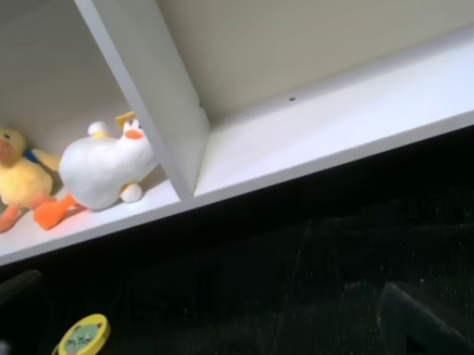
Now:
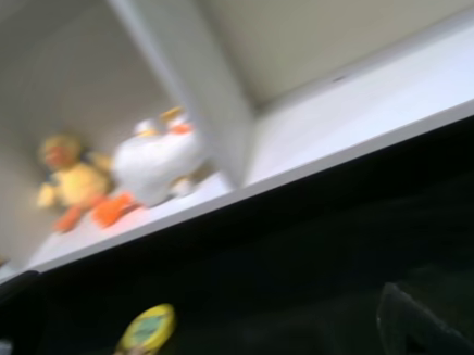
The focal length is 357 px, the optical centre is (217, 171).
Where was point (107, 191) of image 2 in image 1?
[51, 192]
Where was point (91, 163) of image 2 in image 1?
[37, 161]
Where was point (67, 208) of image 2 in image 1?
[7, 207]
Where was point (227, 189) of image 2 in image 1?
[177, 198]
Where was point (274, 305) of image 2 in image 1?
[215, 316]
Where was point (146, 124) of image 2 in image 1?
[98, 125]
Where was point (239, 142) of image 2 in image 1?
[192, 152]
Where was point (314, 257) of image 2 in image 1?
[257, 270]
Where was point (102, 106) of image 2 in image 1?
[54, 103]
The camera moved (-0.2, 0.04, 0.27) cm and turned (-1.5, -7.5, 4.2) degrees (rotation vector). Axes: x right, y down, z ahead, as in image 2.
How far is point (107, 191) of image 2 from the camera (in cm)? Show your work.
Match in image 1: (51, 192)
Lens distortion: small
With the camera's turn undone = (51, 192) rotated by (1.5, 7.5, -4.2) degrees = (107, 192)
Disparity in y = 192 - 191 = 1 px, too small to triangulate
Depth by eye: about 49.9 cm
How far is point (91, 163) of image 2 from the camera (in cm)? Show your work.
Match in image 1: (37, 161)
Lens distortion: small
With the camera's turn undone = (37, 161) rotated by (1.5, 7.5, -4.2) degrees = (92, 163)
Disparity in x = 92 - 91 = 1 px, too small to triangulate
Depth by eye: about 50.3 cm
